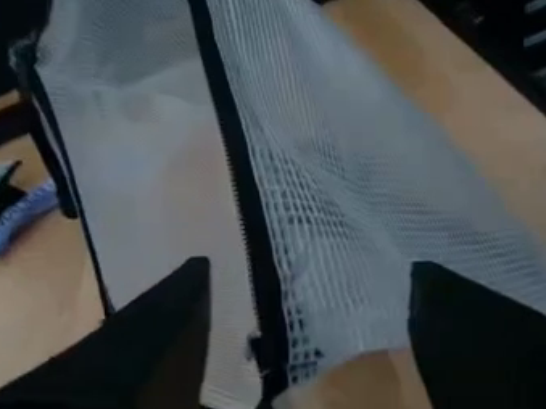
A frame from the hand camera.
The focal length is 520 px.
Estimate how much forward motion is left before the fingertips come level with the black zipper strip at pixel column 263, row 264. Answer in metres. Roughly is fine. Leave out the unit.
0.02
